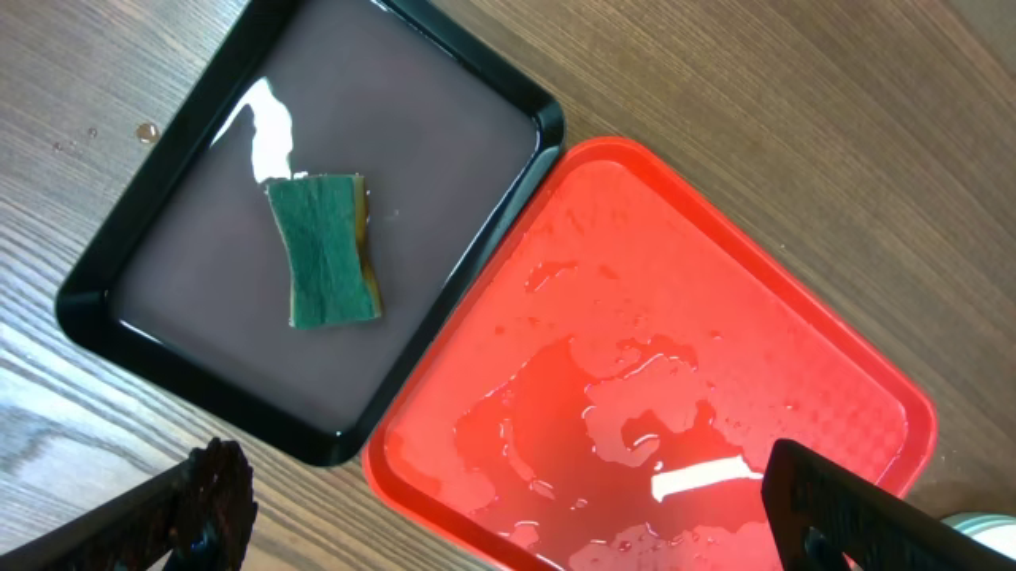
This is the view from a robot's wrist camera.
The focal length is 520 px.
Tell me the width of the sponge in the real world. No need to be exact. Looks like 2 inches.
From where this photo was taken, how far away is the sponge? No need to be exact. 12 inches or so.
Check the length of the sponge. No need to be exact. Roughly 3 inches.
